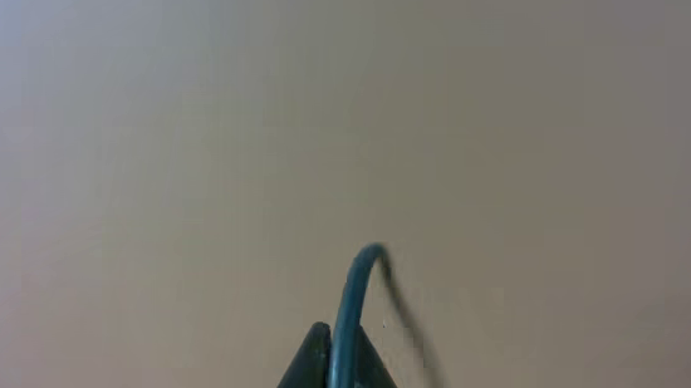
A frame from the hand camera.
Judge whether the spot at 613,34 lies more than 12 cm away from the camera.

yes

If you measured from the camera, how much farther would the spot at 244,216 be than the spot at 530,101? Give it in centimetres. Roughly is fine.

8

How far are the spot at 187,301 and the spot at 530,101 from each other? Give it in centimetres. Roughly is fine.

33

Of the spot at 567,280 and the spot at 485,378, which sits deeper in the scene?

spot at 485,378

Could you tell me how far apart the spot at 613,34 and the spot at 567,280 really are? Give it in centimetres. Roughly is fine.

16

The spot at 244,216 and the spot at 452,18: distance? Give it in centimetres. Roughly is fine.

21

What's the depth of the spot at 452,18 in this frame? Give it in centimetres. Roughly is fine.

24

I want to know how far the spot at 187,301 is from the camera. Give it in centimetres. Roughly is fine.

38

